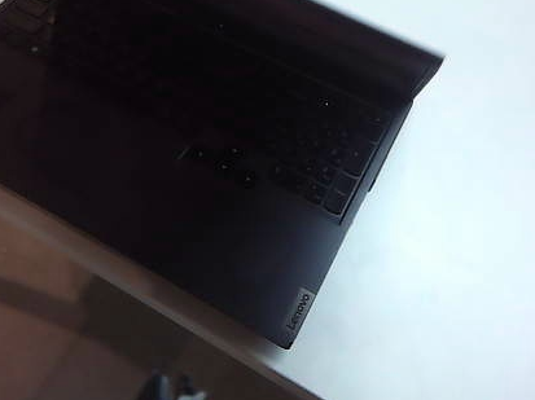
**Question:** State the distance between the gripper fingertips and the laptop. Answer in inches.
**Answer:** Roughly 15.1 inches.

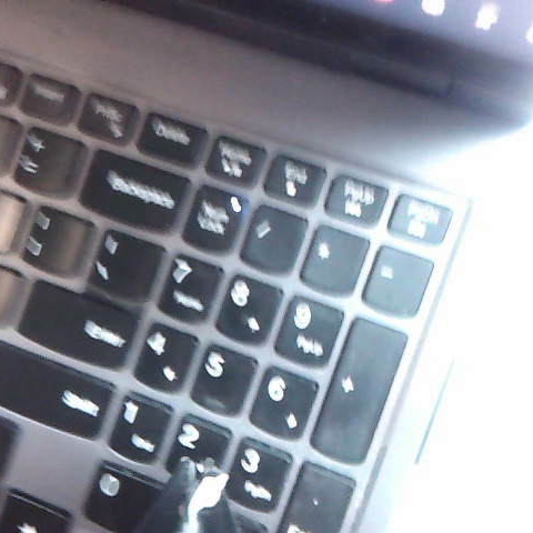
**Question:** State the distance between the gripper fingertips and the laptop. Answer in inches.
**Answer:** Roughly 2.3 inches.

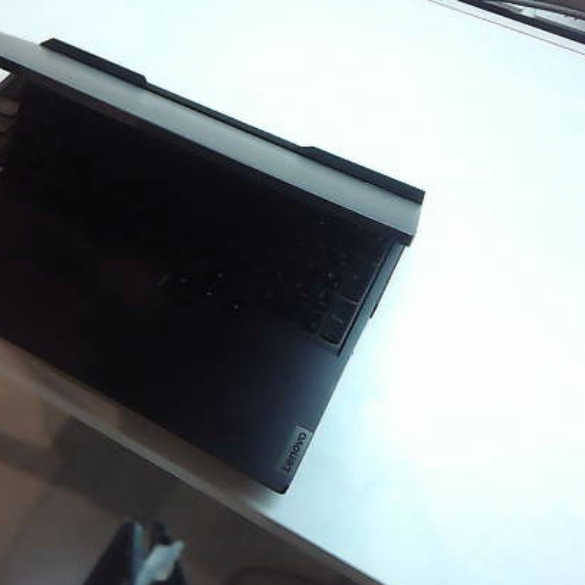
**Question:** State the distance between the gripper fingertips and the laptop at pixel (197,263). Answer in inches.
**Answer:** Roughly 14.6 inches.

